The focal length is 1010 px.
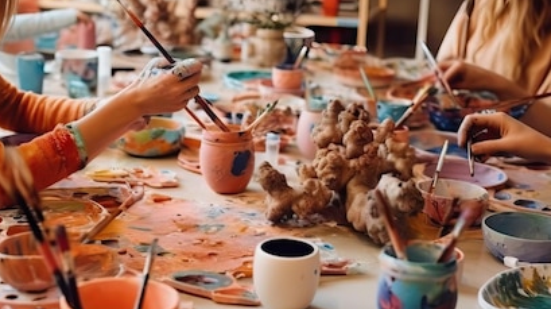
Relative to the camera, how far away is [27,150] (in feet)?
5.69

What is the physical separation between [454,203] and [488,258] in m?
0.14

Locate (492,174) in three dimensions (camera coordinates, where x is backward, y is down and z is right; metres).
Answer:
(-2.04, 0.04, 0.44)

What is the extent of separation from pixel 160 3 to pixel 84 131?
1393 millimetres

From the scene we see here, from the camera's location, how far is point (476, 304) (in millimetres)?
1435

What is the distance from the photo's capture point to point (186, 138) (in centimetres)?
214

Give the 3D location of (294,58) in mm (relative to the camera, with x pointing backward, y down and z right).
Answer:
(-2896, -274, 54)

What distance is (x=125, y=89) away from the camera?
6.19 feet

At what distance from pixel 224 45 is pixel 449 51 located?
78 cm

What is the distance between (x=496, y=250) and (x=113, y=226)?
616mm

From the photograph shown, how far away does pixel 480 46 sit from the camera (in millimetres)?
3206

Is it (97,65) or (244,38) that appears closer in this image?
(97,65)

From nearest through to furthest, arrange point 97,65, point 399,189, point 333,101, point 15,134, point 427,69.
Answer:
point 399,189 < point 333,101 < point 15,134 < point 97,65 < point 427,69

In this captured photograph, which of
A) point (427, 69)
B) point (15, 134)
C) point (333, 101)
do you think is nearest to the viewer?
point (333, 101)

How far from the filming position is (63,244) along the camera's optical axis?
3.58 feet

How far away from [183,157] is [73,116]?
0.28 meters

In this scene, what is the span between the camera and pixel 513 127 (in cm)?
193

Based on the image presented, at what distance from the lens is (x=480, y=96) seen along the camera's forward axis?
2686mm

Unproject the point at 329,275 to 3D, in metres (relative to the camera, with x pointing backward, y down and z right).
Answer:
(-1.51, 0.18, 0.08)

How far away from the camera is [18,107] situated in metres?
2.20

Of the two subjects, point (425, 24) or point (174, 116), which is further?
point (425, 24)

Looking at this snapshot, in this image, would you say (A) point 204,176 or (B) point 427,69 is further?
(B) point 427,69

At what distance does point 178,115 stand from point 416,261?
1189mm
